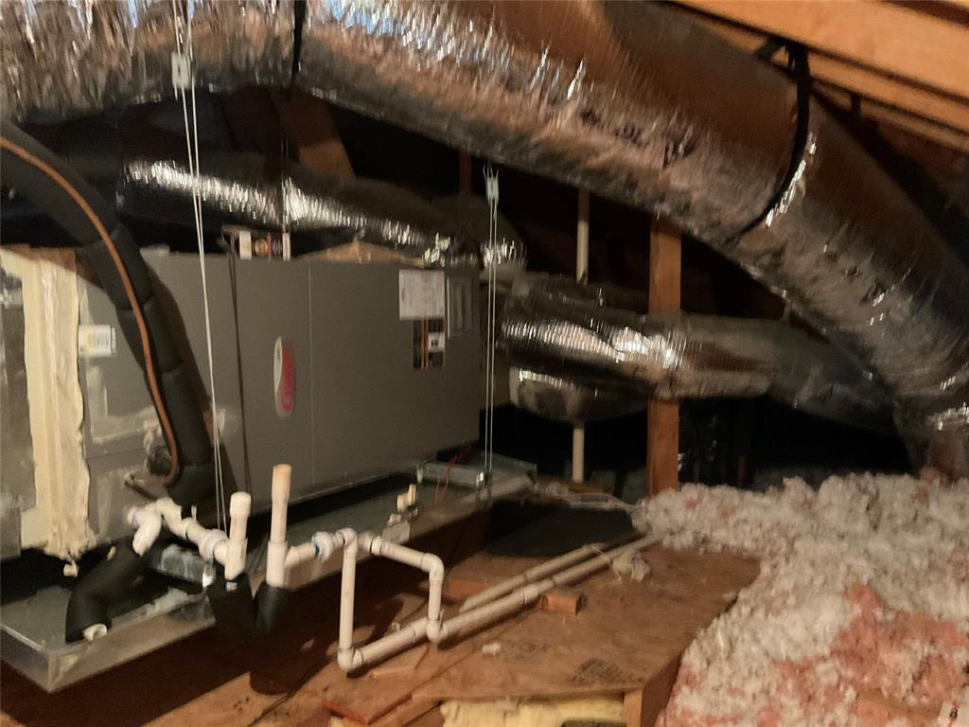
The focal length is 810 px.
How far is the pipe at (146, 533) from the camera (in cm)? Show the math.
Edges: (141, 506), (141, 556)
True size ≈ 8.5 cm
Size in pixels = 556 - 506 = 50 px
Depth = focal length * true size / size in pixels = 810 * 8.5 / 50 = 137.7 cm
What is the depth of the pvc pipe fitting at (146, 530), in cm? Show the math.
Edges: (142, 505), (142, 556)
True size ≈ 8.6 cm
Size in pixels = 556 - 505 = 51 px
Depth = focal length * true size / size in pixels = 810 * 8.6 / 51 = 136.6 cm
